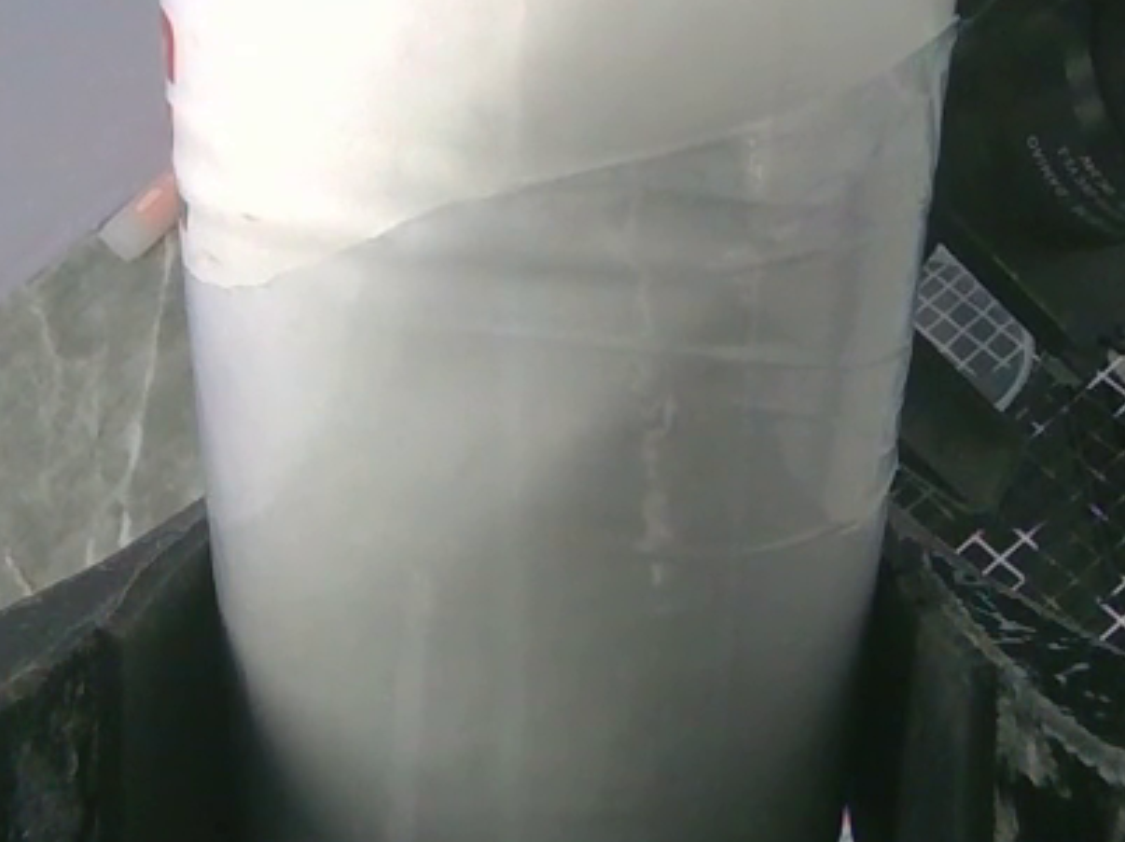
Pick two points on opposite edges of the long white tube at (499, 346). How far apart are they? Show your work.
Physical span ≈ 5.7 cm
Endpoints: (194, 346), (905, 346)
Span in the image = 905 − 194 = 711 px
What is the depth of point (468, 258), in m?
0.081
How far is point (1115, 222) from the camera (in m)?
0.234
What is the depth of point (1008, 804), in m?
0.079
